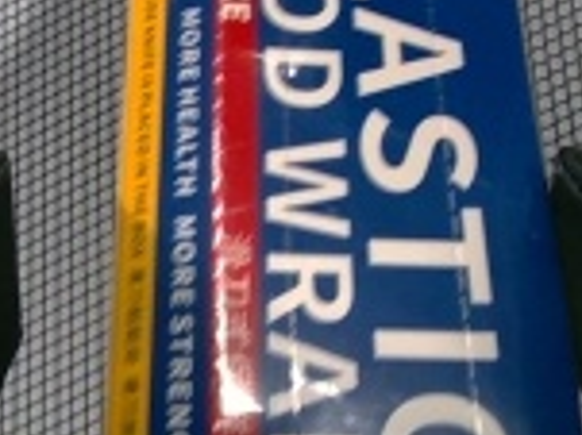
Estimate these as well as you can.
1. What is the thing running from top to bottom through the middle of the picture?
It is a box of plastic food wrap.
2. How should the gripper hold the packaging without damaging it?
Grip it gently so it doesn't get crushed.
3. Please tell me whether the spot at (40, 159) or the spot at (371, 255) is farther from the camera. Tell me briefly.
That's the spot at (40, 159).
4. Roughly how far is the plastic wrap box seen at (341, 163) from the spot at (260, 163) in the actual scene? Tell me briefly.
Approximately 1.0 centimetres.
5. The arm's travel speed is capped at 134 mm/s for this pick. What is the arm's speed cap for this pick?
The arm's travel speed is capped at 134 mm/s.
6. quick q: the plastic wrap box seen at (341, 163) under 18 centimetres from the cam? (Y/N)
Y
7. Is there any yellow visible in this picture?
Yes, there is.
8. For this image, is the spot at (194, 98) less than 5 centimetres away from the camera? (Y/N)
N
